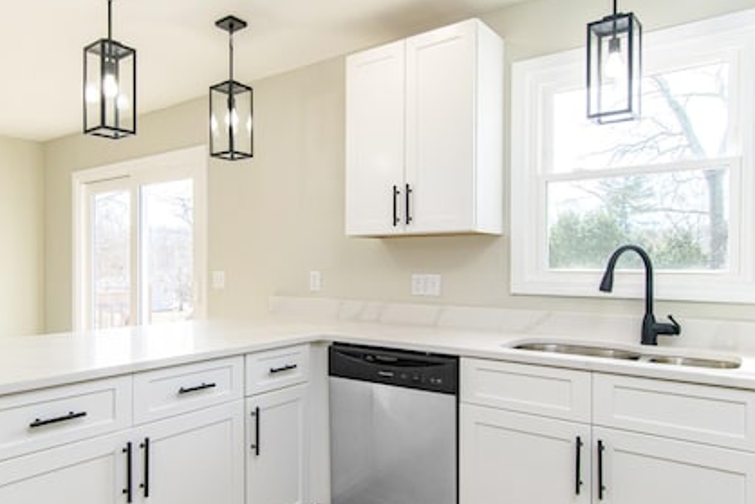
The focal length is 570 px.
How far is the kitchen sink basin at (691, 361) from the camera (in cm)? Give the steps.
Edges: (641, 358), (740, 365)
Actual size ~ 36.7 cm
Size in pixels = sqrt((740 - 641)**2 + (365 - 358)**2) = 99 px
Distance = focal length * actual size / size in pixels = 570 * 36.7 / 99 = 211.3 cm
